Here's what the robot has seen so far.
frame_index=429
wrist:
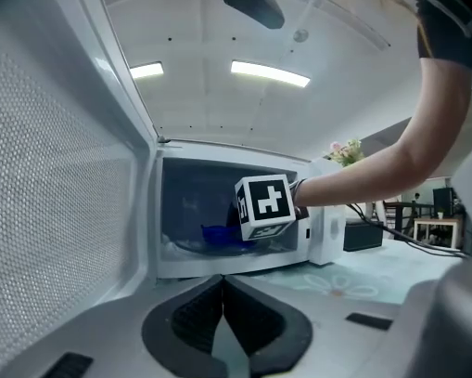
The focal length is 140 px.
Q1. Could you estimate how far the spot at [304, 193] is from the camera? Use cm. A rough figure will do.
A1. 22 cm.

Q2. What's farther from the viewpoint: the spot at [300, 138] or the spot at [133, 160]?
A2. The spot at [300, 138].

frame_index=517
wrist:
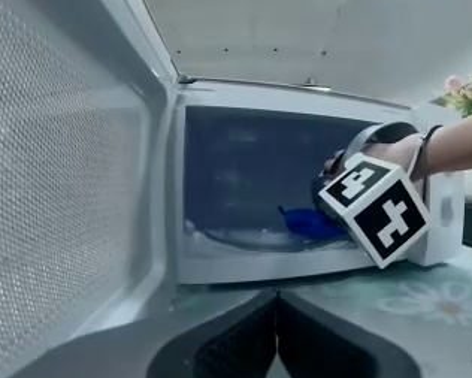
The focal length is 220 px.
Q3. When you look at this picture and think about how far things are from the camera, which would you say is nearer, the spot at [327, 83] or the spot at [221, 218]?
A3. The spot at [221, 218] is closer.

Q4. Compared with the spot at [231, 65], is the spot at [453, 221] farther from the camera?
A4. No.

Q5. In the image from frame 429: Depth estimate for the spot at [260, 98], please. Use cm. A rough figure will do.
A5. Depth: 351 cm.

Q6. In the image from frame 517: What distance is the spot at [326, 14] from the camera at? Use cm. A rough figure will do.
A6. The camera is 303 cm from the spot at [326, 14].

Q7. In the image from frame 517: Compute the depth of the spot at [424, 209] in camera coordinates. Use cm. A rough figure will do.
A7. About 15 cm from the camera.

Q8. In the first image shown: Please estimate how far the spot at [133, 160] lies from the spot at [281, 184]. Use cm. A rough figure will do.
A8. roughly 19 cm

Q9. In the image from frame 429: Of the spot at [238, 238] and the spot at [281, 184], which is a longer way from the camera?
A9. My answer is the spot at [238, 238].

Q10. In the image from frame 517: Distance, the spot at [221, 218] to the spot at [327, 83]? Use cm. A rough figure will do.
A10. roughly 622 cm

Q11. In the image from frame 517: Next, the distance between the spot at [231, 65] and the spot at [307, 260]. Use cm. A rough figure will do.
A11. Looks like 575 cm.

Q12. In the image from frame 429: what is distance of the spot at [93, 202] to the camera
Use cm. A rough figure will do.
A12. Roughly 8 cm from the viewpoint.

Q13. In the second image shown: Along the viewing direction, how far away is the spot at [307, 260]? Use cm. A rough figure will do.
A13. Its depth is about 28 cm.

